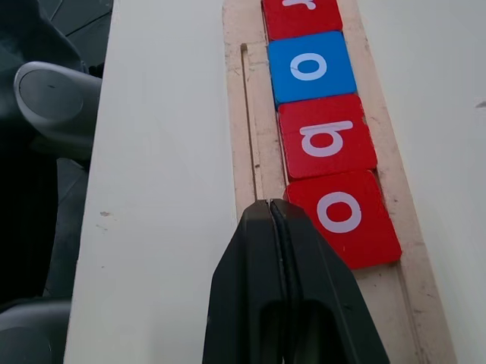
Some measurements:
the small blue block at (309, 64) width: 3.1 centimeters
